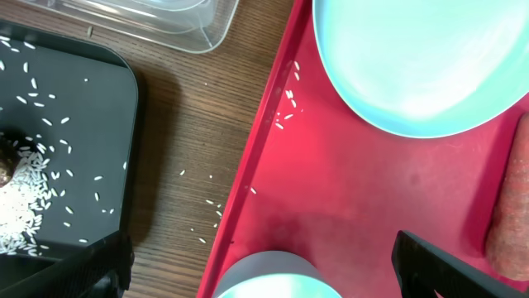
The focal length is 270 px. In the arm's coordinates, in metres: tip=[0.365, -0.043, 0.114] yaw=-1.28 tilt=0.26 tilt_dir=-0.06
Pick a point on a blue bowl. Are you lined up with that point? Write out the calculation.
Blue bowl: at (264, 280)
Where the gripper would land: (250, 165)
Offset right in the image ≈ 0.009 m
Offset up in the image ≈ -0.073 m
Image right, in the arm's axes = (cos(yaw), sin(yaw)) = (cos(-1.28), sin(-1.28)) = (0.287, -0.958)
Image up, in the arm's axes = (-sin(yaw), cos(yaw)) = (0.958, 0.287)
Move = offset right · image right + offset up · image up = 0.009 · (0.287, -0.958) + (-0.073) · (0.958, 0.287) = (-0.067, -0.030) m
New position = tip + move = (0.365, -0.043) + (-0.067, -0.030) = (0.298, -0.073) m
Length of the move = √((-0.067)² + (-0.030)²) = 0.073 m
Lined up (within 0.02 m)? 0.073 ≥ 0.02, so no
